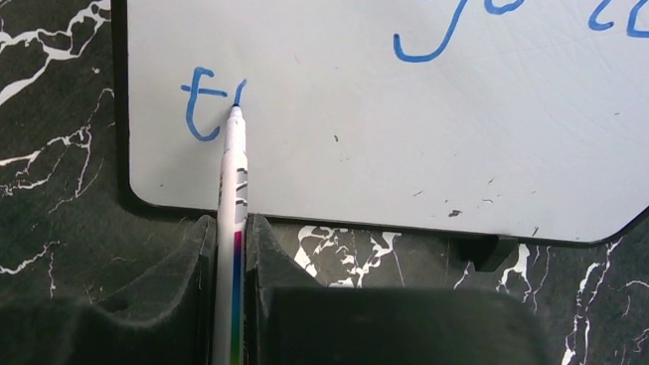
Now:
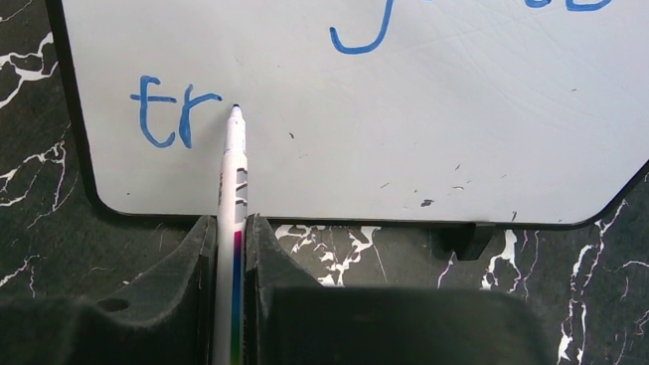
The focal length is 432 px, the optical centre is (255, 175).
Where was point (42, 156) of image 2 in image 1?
[67, 139]
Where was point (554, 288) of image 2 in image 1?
[561, 303]
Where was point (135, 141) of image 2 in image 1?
[178, 132]
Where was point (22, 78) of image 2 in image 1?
[49, 56]
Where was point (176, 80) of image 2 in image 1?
[230, 74]
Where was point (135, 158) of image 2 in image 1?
[175, 150]
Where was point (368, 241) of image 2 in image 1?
[388, 246]
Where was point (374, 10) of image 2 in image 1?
[440, 20]
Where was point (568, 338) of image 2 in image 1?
[572, 352]
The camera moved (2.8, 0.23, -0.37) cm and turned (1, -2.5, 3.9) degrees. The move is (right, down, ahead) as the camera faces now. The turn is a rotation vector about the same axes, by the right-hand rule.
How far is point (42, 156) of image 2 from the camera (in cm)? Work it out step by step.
Match in image 1: (67, 139)
Lens distortion: small
Without the rotation = (67, 139) rotated by (-1, 2.5, -3.9) degrees = (87, 159)
Parallax in x = 87 - 42 = 45 px
Pixels from centre = 87 - 255 = -168 px
Depth = (focal length * move right - pixels from centre * move ahead) / parallax = (432 * 2.8 - (-168) * (-0.37)) / 45 = (1209.6 - 62.16) / 45 = 1147.44 / 45 = 25.5 cm
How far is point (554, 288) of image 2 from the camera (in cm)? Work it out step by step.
Match in image 1: (561, 303)
Lens distortion: small
Without the rotation = (561, 303) rotated by (-1, 2.5, -3.9) degrees = (601, 293)
Parallax in x = 601 - 554 = 47 px
Pixels from centre = 601 - 255 = 346 px
Depth = (focal length * move right - pixels from centre * move ahead) / parallax = (432 * 2.8 - 346 * (-0.37)) / 47 = (1209.6 - (-128.02)) / 47 = 1337.62 / 47 = 28.5 cm
